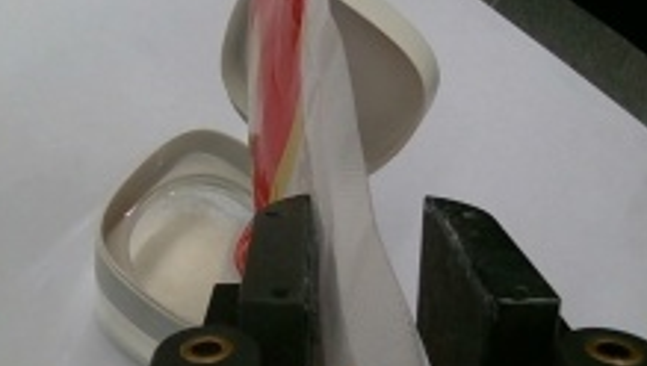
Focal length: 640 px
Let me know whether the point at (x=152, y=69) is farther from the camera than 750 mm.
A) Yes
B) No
B
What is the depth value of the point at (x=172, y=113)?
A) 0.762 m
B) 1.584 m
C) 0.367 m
C
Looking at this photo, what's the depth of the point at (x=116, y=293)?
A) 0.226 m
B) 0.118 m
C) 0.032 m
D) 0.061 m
A
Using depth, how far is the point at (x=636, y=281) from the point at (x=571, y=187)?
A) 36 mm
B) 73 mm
B
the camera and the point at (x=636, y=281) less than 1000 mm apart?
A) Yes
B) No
A
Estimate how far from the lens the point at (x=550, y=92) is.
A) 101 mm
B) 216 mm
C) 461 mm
C
